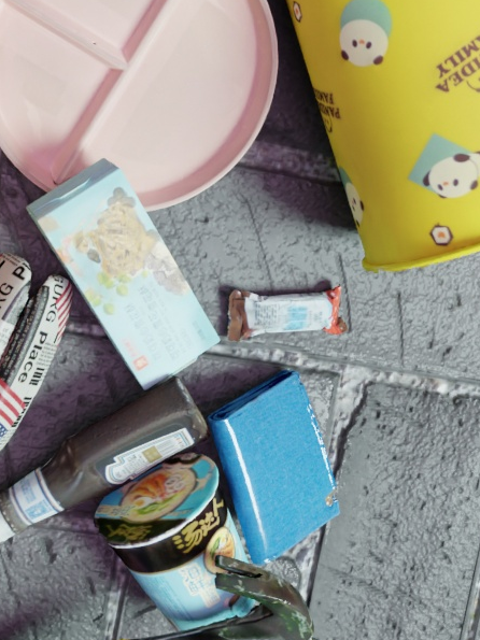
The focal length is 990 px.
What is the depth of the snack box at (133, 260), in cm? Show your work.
Endpoints: (68, 180), (186, 367)
Real size ≈ 17.4 cm
Size in pixels = sqrt((186 - 68)^2 + (367 - 180)^2) = 221 px
Distance from the camera = focal length * real size / size in pixels = 990 * 17.4 / 221 = 77.9 cm
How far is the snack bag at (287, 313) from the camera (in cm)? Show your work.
Endpoints: (228, 315), (339, 311)
Real size ≈ 9.4 cm
Size in pixels = sqrt((339 - 228)^2 + (315 - 311)^2) = 111 px
Distance from the camera = focal length * real size / size in pixels = 990 * 9.4 / 111 = 83.8 cm
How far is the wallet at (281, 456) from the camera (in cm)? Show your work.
Endpoints: (250, 389), (301, 541)
Real size ≈ 13.3 cm
Size in pixels = sqrt((301 - 250)^2 + (541 - 389)^2) = 160 px
Distance from the camera = focal length * real size / size in pixels = 990 * 13.3 / 160 = 82.3 cm
